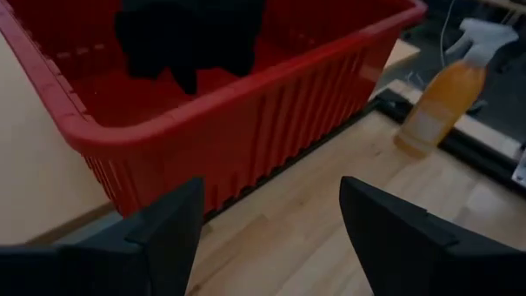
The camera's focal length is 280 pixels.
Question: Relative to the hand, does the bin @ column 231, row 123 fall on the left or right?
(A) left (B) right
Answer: A

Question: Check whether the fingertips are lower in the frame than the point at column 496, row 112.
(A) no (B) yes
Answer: B

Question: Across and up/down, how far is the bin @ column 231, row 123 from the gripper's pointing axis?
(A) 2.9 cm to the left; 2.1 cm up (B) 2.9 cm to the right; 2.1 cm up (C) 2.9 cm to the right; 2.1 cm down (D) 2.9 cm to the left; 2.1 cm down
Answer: D

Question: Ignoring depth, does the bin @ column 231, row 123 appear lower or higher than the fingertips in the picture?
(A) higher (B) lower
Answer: A

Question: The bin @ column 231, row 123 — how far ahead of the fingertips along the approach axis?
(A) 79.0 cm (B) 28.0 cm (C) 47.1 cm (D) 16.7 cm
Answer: D

